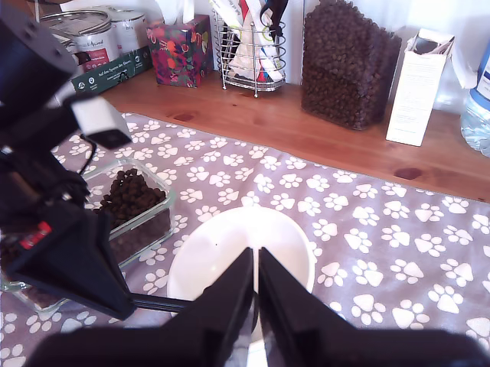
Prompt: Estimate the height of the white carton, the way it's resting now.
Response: I'd say 0.143 m.

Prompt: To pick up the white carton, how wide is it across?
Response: About 0.054 m, judging by the image.

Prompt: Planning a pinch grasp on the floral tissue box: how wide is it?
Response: Approximately 0.132 m.

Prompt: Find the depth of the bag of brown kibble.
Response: Somewhere near 0.548 m.

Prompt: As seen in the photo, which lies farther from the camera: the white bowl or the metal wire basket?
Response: My answer is the metal wire basket.

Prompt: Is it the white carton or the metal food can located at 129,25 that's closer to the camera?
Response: The white carton, it seems.

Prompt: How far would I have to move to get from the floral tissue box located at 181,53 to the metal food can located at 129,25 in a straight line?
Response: The distance is about 0.131 m.

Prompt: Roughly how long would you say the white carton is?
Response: It's 0.175 m long.

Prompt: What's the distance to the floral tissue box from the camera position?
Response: The camera is 0.722 m from the floral tissue box.

